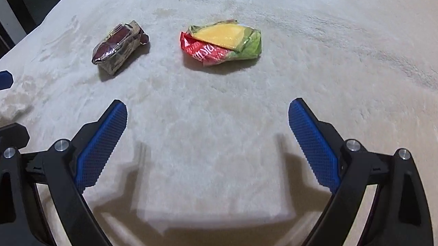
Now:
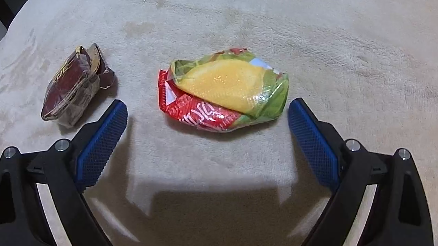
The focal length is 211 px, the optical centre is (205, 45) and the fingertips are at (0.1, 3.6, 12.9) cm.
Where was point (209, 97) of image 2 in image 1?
[211, 41]
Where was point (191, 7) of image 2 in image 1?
out of view
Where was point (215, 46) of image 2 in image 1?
[217, 21]
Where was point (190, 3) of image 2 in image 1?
out of view
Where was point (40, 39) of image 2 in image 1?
[83, 21]
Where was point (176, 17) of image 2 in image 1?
[192, 5]
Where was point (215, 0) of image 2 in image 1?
out of view
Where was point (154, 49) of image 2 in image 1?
[177, 24]
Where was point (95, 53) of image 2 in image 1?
[135, 25]
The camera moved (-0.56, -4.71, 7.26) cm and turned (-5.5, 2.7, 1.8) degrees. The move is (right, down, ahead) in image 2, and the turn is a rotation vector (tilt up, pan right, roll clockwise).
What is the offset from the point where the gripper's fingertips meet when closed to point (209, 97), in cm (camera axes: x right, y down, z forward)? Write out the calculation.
Same point in image 1: (211, 41)
Lens distortion: small
With the camera's turn undone = (211, 41) rotated by (5.5, -2.7, -1.8) degrees = (201, 21)
Parallax in y = 21 − 97 = -76 px
Pixels from centre = 21 − 45 = -24 px
Depth = (focal length × move down − pixels from centre × move ahead) ÷ parallax = (211 × (-4.71) − (-24) × 7.26) ÷ (-76) = (-993.81 − (-174.24)) ÷ (-76) = -819.57 ÷ (-76) = 10.8 cm
Right of the camera = (x − centre x) × depth ÷ focal length = (209 − 205) × 10.8 ÷ 211 = 0.2 cm
Down from the camera = (y − centre y) × depth ÷ focal length = (97 − 45) × 10.8 ÷ 211 = 2.7 cm
From the fingertips = (right, down, depth) − fingertips = (0.2, 2.7, 10.8) − (0.1, 3.6, 12.9) = (0.1, -0.9, -2.1) cm
If I closed now, would that point be between the fingertips? maybe
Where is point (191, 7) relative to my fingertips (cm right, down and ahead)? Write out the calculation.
Same point in image 1: out of view, so can't triangulate
Depth by eye ≈ 17.5 cm
Right of the camera = (x − centre x) × depth ÷ focal length = (191 − 205) × 17.5 ÷ 211 = -1.2 cm
Down from the camera = (y − centre y) × depth ÷ focal length = (7 − 45) × 17.5 ÷ 211 = -3.2 cm
From the fingertips = (right, down, depth) − fingertips = (-1.2, -3.2, 17.5) − (0.1, 3.6, 12.9) = (-1.3, -6.8, 4.6) cm
If I closed now, would that point be between the fingertips? no
